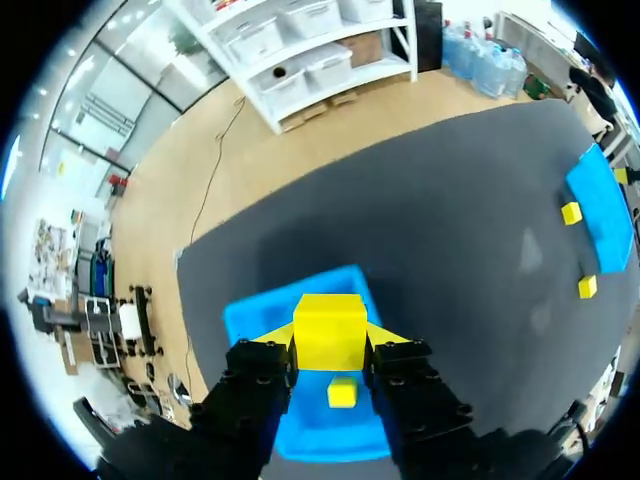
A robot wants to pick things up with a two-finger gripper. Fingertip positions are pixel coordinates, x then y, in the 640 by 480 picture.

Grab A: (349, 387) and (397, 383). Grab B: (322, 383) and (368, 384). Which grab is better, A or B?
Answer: B

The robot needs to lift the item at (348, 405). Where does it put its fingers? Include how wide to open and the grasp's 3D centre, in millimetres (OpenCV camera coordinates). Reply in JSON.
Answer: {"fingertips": [[325, 388], [366, 389]], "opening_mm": 54, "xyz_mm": [20, 187, 225]}

